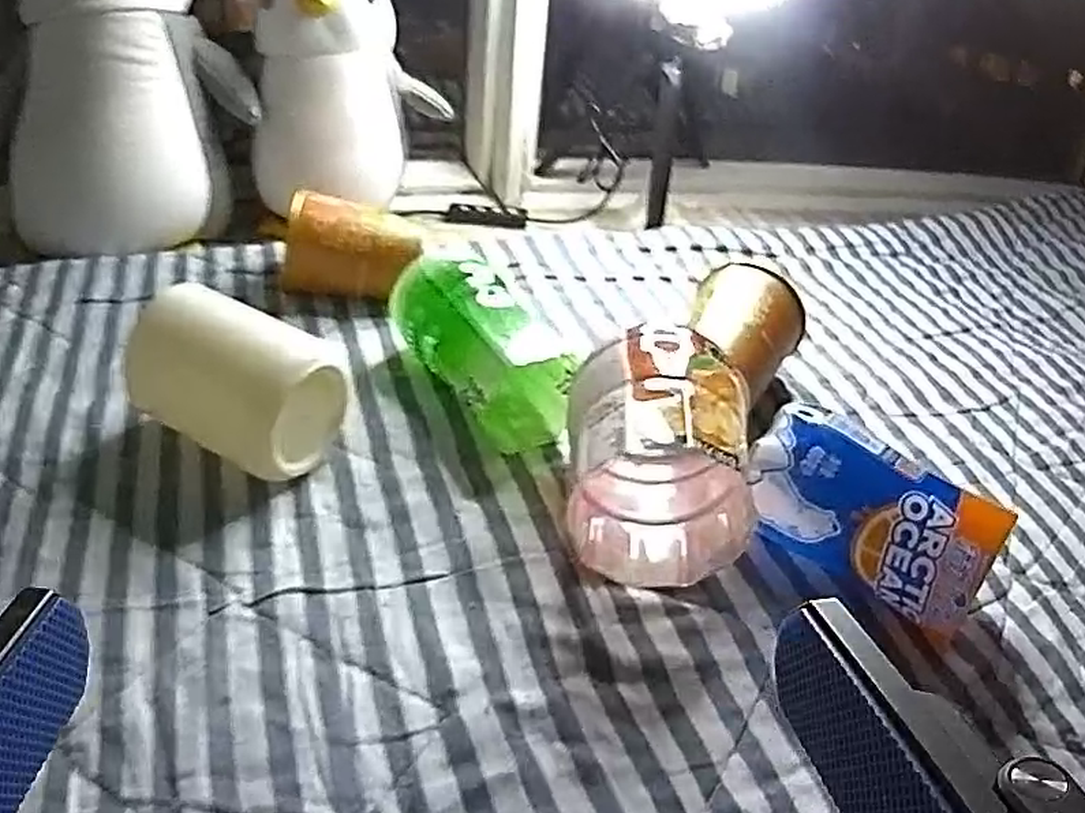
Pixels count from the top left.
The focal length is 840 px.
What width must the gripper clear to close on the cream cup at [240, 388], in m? 0.073 m
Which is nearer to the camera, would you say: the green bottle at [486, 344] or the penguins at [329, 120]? The green bottle
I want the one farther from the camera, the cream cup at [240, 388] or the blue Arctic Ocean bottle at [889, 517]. The cream cup
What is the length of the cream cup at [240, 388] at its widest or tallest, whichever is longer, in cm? 12.0 cm
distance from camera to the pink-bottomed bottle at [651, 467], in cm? 32.2 cm
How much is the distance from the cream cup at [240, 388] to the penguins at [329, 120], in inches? 12.1 in
